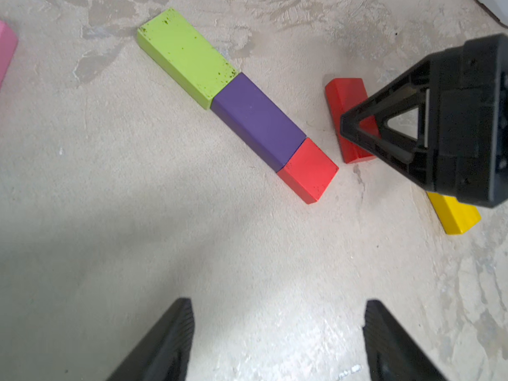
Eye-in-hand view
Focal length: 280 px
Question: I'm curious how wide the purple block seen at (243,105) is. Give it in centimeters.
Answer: Probably around 3.1 cm.

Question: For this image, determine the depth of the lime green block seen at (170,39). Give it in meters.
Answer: 0.182 m.

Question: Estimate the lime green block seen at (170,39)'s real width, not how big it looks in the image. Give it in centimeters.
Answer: 3.2 cm, roughly.

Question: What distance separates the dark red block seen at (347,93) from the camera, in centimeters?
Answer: It's about 22.5 cm away.

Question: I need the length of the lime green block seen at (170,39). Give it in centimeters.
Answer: Probably 6.2 cm.

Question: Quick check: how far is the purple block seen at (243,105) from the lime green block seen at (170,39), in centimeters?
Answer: Roughly 6.1 cm in a straight line.

